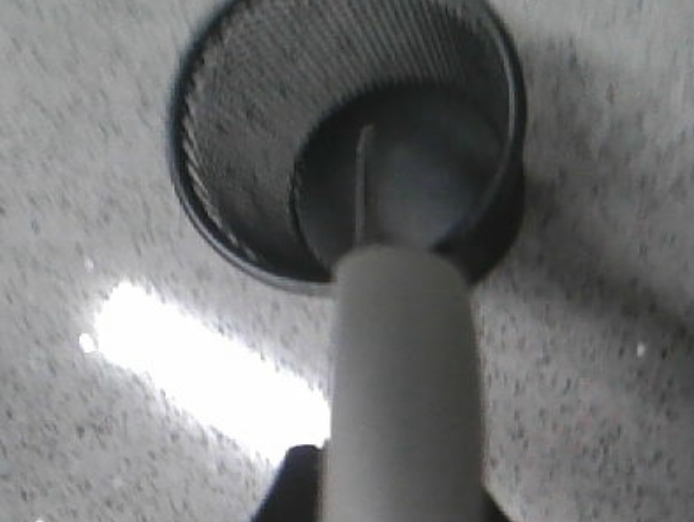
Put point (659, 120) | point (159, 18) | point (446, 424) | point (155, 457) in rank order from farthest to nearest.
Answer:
1. point (159, 18)
2. point (155, 457)
3. point (659, 120)
4. point (446, 424)

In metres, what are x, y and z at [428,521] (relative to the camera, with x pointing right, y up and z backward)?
(0.007, -0.021, -0.069)

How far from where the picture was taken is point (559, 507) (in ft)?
0.90

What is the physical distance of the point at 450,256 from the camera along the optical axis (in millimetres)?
210

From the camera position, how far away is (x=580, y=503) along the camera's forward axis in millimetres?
272

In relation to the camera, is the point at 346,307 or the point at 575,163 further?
the point at 575,163

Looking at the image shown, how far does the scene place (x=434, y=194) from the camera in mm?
287

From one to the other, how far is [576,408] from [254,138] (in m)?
0.13

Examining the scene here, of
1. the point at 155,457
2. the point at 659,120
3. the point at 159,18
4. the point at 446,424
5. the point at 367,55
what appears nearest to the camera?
the point at 446,424

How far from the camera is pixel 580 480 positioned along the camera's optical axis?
273 millimetres

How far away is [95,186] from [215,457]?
0.11 metres

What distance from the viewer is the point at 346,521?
69mm

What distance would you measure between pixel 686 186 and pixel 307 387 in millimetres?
142

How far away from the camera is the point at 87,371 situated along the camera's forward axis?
317 millimetres

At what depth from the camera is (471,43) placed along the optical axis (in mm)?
218

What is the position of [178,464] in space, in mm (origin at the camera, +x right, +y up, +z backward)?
(-59, -71, -304)

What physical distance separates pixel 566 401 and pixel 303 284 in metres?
0.12

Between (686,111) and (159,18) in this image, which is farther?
(159,18)

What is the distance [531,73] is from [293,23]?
0.321 ft

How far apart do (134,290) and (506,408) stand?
0.458 ft

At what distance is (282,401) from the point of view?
0.30 m

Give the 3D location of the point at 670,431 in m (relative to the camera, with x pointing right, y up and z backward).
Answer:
(0.102, -0.053, -0.269)

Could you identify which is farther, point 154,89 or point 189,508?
point 154,89
